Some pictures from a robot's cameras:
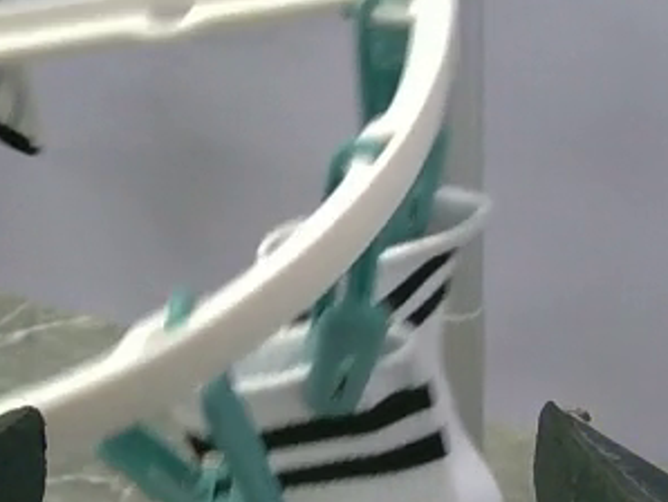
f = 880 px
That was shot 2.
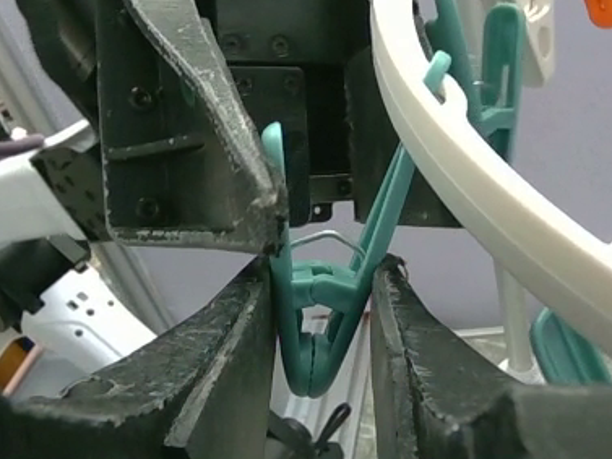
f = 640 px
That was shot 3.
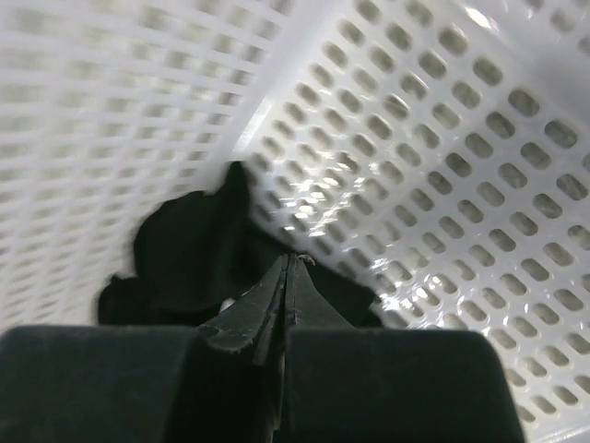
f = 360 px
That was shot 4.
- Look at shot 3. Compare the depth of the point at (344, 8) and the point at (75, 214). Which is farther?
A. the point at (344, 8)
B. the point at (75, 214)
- B
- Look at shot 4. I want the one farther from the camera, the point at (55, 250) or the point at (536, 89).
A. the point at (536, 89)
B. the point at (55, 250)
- B
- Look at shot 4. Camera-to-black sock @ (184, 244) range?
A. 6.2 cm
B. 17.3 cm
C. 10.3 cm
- B
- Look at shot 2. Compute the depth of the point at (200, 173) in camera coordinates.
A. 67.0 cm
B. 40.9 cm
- A
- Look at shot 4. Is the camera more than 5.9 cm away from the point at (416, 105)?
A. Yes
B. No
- A
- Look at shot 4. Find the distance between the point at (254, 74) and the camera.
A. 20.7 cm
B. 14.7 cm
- B
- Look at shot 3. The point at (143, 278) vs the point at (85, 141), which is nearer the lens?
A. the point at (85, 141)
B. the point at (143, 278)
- A
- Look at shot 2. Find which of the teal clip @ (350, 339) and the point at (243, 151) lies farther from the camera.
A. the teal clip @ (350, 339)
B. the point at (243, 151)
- B
